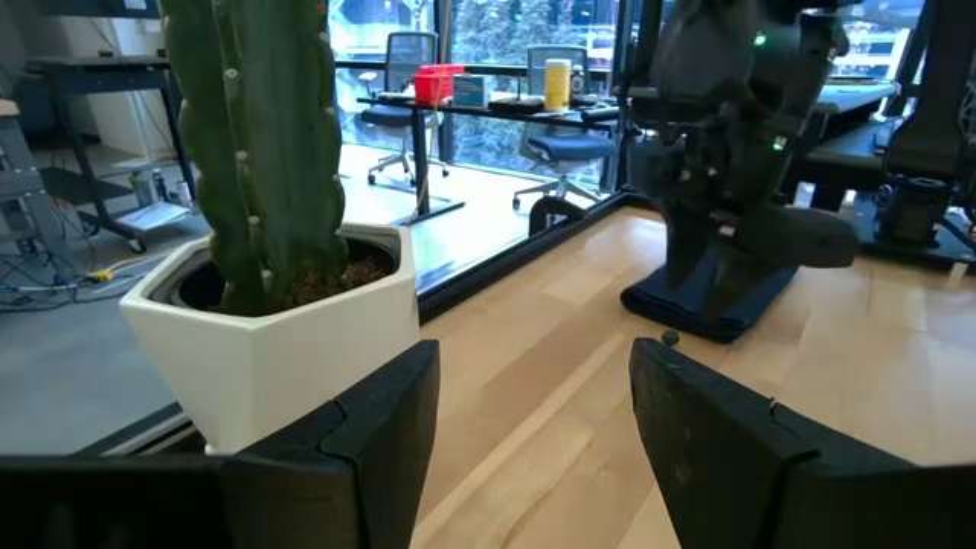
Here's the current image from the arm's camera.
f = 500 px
What's the sideways correction so the jaws line up with the cactus @ <252, 61>?
0.107m left

Would the cactus @ <252, 61> remain out ahead of the end effector after it moves 0.3m forward? (yes/no)
No

up or down in the cam view to aim at the cactus @ <252, 61>
Up

